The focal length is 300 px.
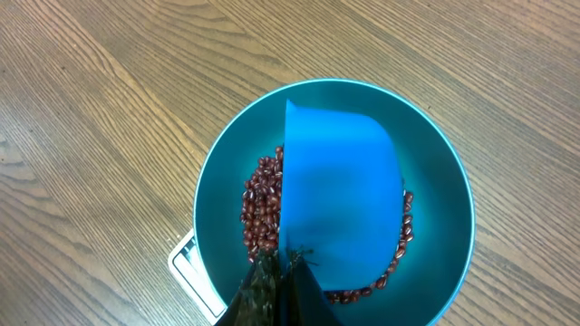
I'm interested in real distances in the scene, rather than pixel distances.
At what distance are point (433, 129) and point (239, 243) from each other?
15.7 cm

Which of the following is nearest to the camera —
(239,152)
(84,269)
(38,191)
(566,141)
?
(239,152)

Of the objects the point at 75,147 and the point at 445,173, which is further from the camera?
the point at 75,147

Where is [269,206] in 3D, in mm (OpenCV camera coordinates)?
(-14, 35, 226)

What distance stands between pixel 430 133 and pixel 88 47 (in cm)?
39.8

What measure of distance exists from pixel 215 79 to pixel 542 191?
1.077 feet

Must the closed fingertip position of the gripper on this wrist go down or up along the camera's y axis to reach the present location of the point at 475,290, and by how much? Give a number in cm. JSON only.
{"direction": "down", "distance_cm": 7.4}

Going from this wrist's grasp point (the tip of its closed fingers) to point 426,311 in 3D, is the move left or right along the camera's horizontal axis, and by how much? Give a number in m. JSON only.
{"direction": "right", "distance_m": 0.079}

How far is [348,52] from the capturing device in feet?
0.991

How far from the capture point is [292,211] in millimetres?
99

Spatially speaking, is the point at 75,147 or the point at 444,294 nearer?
the point at 444,294

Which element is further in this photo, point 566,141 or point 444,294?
point 566,141

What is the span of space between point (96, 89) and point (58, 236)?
17.2cm

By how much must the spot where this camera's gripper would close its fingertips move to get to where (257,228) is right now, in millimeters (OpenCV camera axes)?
(-23, 17, 132)

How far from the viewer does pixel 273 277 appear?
7.4cm

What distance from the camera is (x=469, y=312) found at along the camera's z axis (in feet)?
0.800

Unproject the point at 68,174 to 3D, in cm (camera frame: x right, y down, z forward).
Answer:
(-24.9, 1.5, 33.1)

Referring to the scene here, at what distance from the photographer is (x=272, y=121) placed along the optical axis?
0.720ft

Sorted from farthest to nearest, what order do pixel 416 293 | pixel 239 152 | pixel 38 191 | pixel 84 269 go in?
1. pixel 38 191
2. pixel 84 269
3. pixel 239 152
4. pixel 416 293

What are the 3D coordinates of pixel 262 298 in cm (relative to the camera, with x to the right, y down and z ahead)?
(-0.5, 3.0, 6.4)

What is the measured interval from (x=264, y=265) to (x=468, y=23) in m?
0.322

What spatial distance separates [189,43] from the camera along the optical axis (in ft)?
1.100

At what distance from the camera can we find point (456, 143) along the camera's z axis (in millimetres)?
270

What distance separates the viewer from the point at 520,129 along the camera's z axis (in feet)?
0.862

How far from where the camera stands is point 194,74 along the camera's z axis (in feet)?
1.071

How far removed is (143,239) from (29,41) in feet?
1.009

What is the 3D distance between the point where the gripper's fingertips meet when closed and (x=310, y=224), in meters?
0.016
